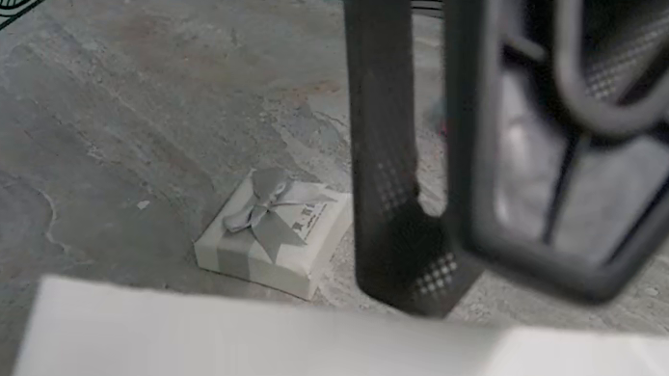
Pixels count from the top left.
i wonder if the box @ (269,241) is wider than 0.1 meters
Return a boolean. False
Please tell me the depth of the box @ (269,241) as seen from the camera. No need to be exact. 38 centimeters
